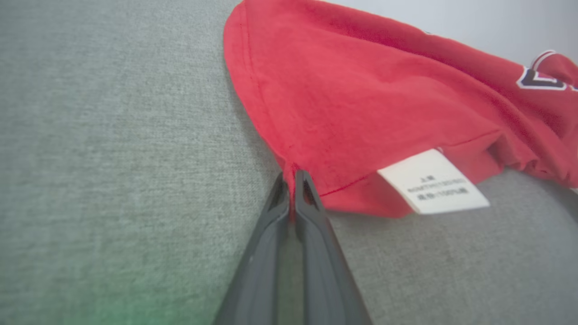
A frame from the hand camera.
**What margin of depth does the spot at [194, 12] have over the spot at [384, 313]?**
By about 5.6 cm.

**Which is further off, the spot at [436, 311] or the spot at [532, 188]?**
The spot at [532, 188] is the more distant one.

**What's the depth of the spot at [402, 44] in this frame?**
Depth: 17.2 cm.

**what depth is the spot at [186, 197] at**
The depth is 8.2 cm.

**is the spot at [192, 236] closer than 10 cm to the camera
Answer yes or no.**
Yes.

